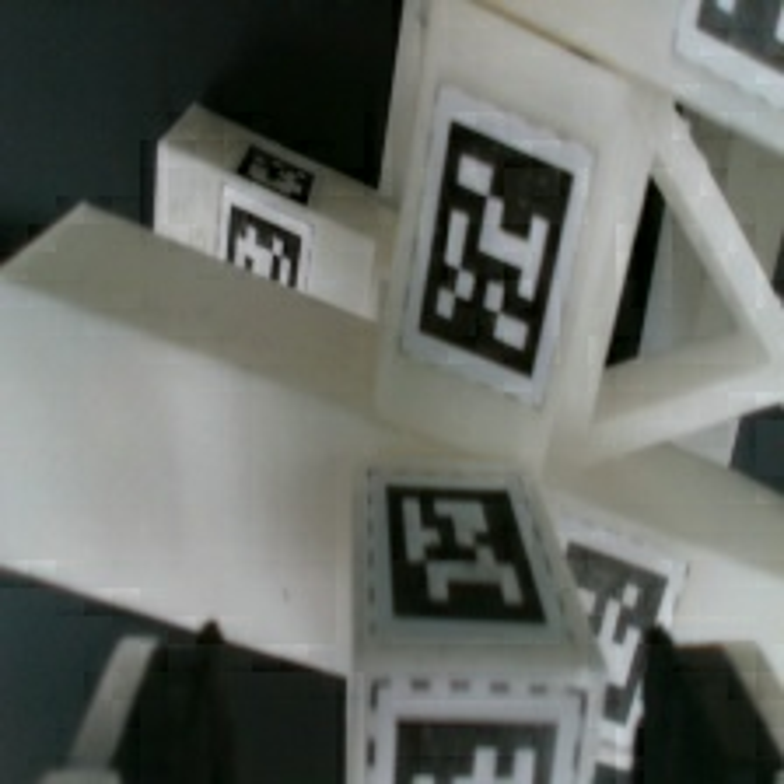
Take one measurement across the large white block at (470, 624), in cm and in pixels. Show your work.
Physical size ≈ 3.0 cm
Edges: (358, 624), (586, 624)
Size in the image = 586 − 358 = 228 px
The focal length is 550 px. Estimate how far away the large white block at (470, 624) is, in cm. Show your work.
Depth = focal length × physical size ÷ size in the image = 550 × 3.0 ÷ 228 = 7.2 cm
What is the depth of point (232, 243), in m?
0.158
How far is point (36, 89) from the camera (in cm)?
16.5
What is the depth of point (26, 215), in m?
0.173
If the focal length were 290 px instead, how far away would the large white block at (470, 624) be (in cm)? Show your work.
Depth = focal length × physical size ÷ size in the image = 290 × 3.0 ÷ 228 = 3.8 cm
